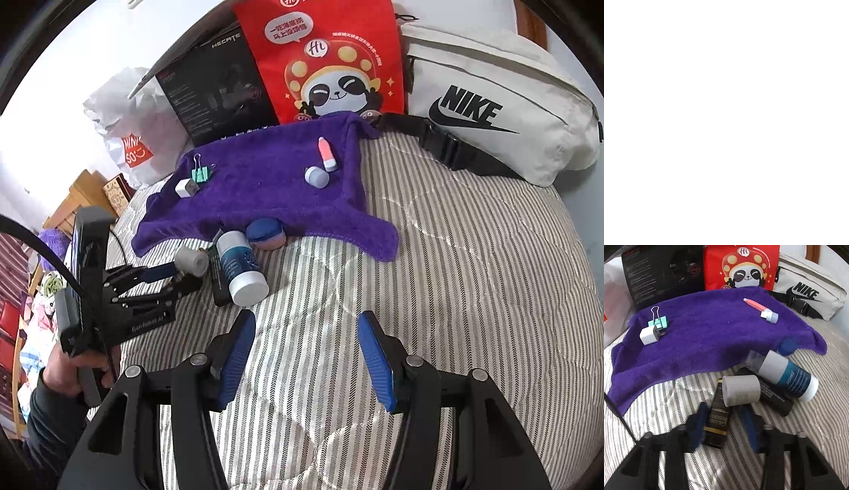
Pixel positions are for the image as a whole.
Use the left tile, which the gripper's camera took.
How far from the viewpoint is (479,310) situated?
15.9 cm

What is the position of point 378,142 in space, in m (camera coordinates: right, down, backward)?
(0.110, -0.176, -0.316)

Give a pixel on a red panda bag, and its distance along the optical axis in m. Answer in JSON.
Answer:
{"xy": [332, 61], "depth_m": 0.259}

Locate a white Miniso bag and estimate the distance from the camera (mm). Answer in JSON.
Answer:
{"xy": [132, 151], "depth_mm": 355}

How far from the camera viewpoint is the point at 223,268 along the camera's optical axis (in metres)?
0.220

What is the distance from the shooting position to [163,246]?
31.7cm

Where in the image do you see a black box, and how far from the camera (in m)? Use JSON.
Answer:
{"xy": [219, 87], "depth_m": 0.322}

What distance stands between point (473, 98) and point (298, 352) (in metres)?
0.373

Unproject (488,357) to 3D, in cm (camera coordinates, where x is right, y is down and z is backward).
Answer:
(15.0, 8.4, -13.3)

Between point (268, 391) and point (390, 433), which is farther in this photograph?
point (268, 391)

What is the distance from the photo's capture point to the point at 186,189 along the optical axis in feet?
1.124

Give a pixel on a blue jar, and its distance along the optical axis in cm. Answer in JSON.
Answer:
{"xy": [264, 232], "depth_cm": 22.5}

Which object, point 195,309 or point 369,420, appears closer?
point 369,420

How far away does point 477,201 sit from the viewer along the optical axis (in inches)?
8.49

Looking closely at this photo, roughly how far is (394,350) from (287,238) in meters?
0.189

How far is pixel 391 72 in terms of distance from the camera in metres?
0.260

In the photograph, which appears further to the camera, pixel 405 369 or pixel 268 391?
pixel 268 391

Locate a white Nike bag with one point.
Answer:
(491, 109)

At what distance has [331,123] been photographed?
1.049ft

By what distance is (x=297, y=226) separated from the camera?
0.234 metres

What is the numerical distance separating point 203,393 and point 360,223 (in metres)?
0.179

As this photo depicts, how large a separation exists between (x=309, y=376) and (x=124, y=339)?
160 mm
